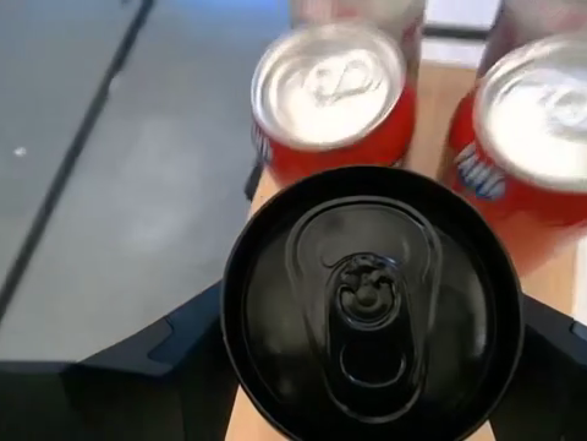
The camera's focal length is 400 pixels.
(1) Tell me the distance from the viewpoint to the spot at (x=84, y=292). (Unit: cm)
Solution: 140.6 cm
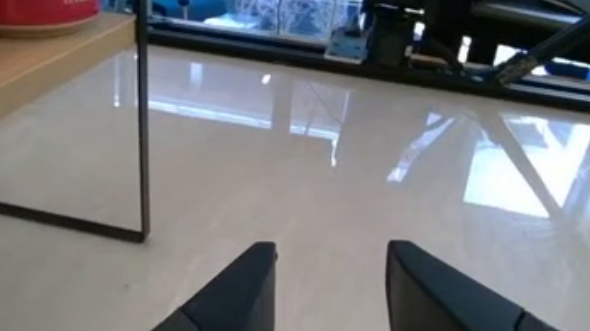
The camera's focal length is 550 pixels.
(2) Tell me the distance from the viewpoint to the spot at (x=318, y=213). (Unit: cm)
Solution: 42.0 cm
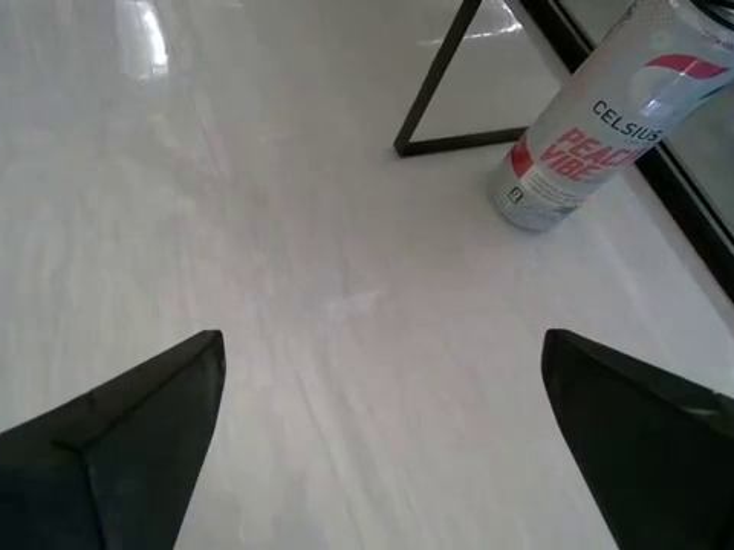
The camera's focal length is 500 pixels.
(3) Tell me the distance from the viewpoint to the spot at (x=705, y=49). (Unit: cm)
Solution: 21.1 cm
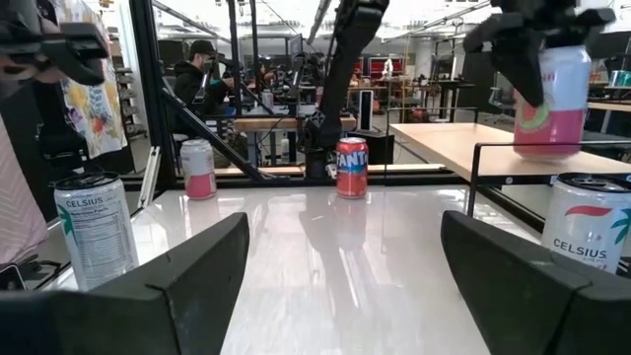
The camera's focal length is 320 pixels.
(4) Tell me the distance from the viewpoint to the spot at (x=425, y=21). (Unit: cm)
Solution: 416.7 cm
